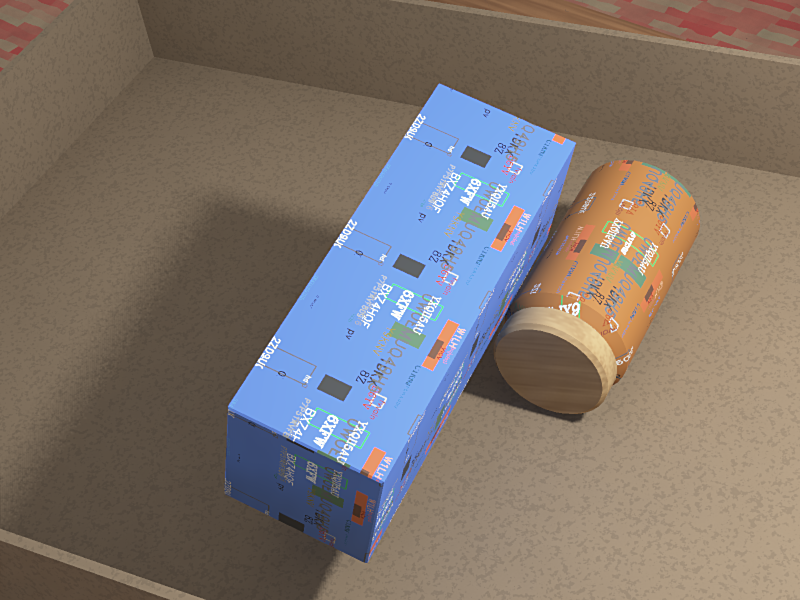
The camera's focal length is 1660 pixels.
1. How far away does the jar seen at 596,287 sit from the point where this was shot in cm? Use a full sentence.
From the look of it, the jar seen at 596,287 is 74.8 centimeters from the camera.
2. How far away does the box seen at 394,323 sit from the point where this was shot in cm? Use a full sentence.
From the look of it, the box seen at 394,323 is 67.1 centimeters from the camera.
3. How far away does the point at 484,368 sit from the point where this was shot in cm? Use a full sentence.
From the look of it, the point at 484,368 is 80.3 centimeters from the camera.
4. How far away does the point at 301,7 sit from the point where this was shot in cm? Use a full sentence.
From the look of it, the point at 301,7 is 95.5 centimeters from the camera.
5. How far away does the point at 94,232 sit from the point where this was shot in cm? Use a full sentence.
From the look of it, the point at 94,232 is 92.3 centimeters from the camera.
